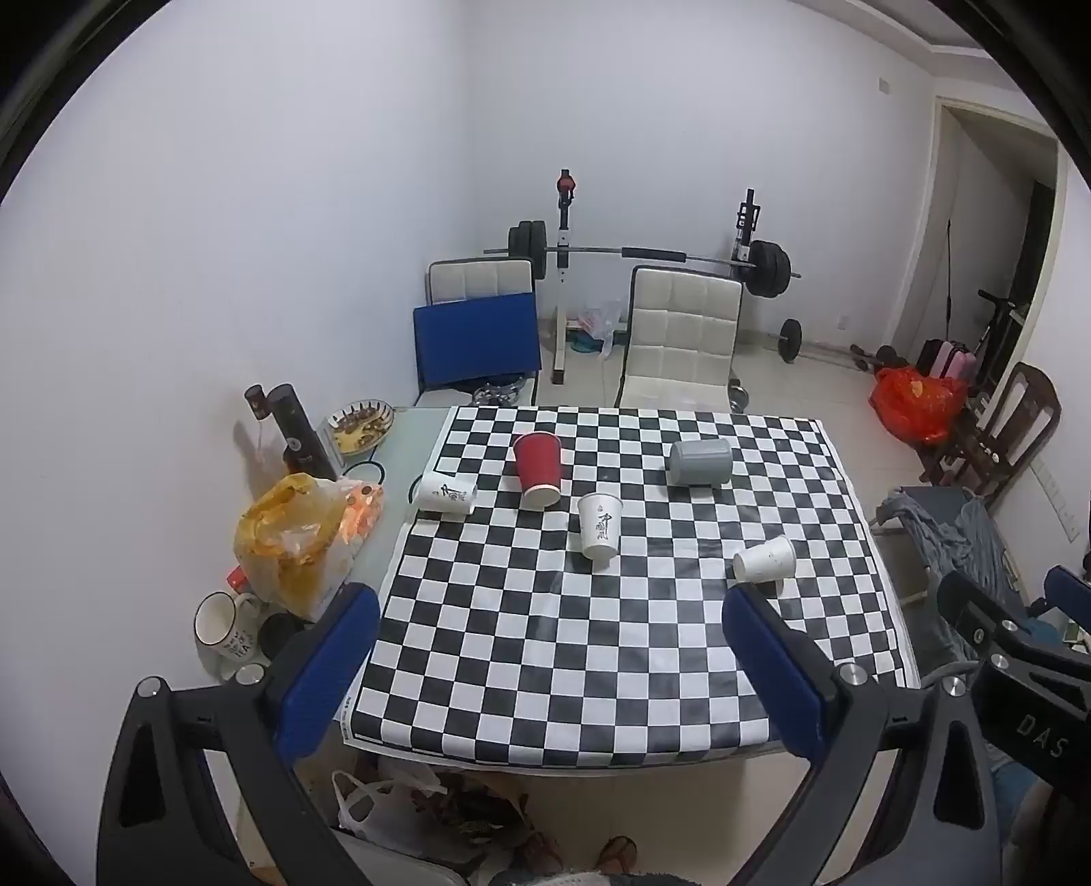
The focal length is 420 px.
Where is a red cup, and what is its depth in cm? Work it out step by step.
Pixel: (539, 469)
Opposite edges: (535, 431), (541, 510)
Apparent span = √((541 − 535)² + (510 − 431)²) = 79 px
Real span ≈ 13.8 cm
Depth = focal length × real span ÷ apparent span = 420 × 13.8 ÷ 79 = 73.4 cm
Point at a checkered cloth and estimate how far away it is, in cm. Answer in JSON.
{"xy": [613, 655], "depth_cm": 53.8}
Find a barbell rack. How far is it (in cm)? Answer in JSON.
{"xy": [640, 255], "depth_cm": 194.4}
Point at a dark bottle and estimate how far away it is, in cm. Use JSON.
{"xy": [300, 437], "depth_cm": 61.9}
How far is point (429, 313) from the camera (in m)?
1.39
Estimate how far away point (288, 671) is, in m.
0.07
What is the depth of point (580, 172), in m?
1.91
